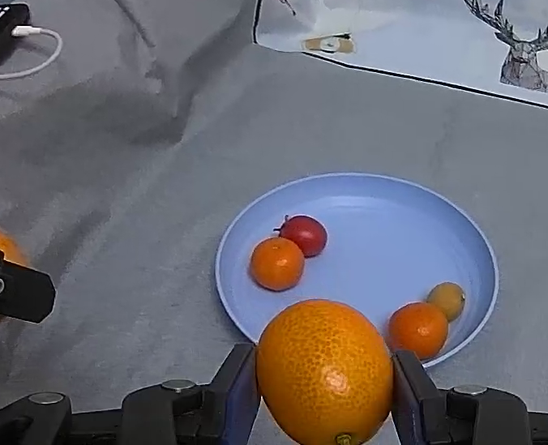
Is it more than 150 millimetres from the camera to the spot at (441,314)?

Yep.

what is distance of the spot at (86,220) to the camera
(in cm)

47 centimetres.

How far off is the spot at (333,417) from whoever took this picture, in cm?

12 centimetres.

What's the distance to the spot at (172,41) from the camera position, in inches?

21 inches.

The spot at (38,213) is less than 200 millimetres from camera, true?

Nope.

